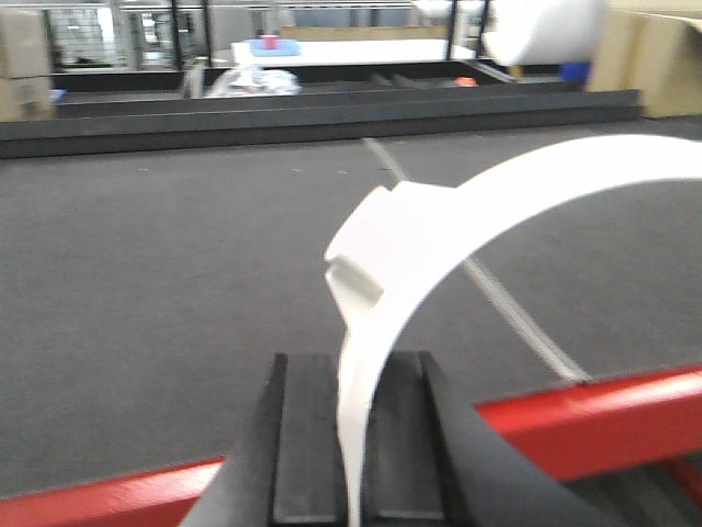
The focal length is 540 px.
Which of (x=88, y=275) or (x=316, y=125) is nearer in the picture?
(x=88, y=275)

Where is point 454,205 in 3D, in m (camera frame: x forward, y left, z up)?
(0.114, -0.021, 0.008)

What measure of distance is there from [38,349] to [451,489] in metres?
0.639

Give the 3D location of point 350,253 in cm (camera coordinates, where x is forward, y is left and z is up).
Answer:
(11.9, 0.0, -0.2)

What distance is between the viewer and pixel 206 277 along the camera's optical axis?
0.737 metres

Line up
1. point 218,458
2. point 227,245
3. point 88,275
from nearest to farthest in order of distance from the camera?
point 218,458 < point 88,275 < point 227,245

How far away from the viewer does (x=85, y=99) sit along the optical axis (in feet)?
5.492

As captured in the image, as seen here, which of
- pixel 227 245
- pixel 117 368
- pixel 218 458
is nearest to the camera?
pixel 218 458

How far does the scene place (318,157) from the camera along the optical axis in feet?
3.741

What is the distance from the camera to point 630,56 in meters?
1.424

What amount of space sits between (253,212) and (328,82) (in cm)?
111.3

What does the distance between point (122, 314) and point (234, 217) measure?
282mm

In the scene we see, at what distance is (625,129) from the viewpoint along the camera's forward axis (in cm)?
128.7

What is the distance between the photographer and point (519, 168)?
0.398 feet

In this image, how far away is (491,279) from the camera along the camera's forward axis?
74.1 cm

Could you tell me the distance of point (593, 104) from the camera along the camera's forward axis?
1.371 m

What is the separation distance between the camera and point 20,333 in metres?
0.626

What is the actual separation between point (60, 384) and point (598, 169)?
22.64 inches

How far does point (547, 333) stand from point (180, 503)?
0.432 meters

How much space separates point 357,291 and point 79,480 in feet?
1.449

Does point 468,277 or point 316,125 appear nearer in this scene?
point 468,277

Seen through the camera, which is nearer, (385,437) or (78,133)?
(385,437)

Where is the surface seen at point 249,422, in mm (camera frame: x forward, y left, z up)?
(93, 18, -30)
